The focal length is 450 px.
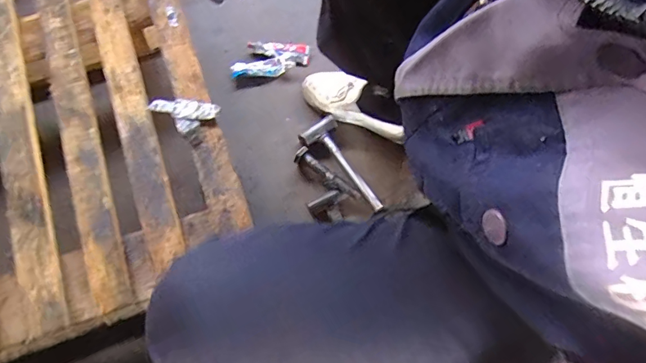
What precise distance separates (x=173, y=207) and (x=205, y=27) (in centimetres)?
40.3

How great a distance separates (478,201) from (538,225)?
3.6cm

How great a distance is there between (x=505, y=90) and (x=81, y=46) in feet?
2.41

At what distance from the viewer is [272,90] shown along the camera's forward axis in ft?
2.79

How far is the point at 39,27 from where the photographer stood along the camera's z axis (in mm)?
740

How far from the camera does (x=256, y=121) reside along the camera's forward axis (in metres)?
0.83

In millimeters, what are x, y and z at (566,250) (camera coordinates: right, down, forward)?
(92, 25, 175)

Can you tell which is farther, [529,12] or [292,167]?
[292,167]

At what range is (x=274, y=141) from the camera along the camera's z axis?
2.730ft

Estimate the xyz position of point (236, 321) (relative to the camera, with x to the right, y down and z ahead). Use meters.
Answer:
(-0.058, 0.093, 0.304)

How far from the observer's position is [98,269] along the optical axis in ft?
2.03

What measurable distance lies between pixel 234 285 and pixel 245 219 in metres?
0.34

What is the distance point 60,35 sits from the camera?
2.343 ft

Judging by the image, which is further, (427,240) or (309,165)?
(309,165)

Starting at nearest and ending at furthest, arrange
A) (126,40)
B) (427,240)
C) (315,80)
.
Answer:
(427,240), (126,40), (315,80)

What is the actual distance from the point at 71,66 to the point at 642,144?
76.0cm

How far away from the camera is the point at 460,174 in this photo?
249 mm

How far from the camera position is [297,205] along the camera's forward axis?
32.19 inches

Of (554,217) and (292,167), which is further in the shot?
(292,167)

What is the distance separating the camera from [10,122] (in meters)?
0.67

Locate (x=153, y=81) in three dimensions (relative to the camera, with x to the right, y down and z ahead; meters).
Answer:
(-0.345, -0.205, 0.887)

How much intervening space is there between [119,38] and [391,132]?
1.617 ft

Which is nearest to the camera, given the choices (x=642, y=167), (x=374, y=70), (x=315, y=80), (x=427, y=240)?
(x=642, y=167)
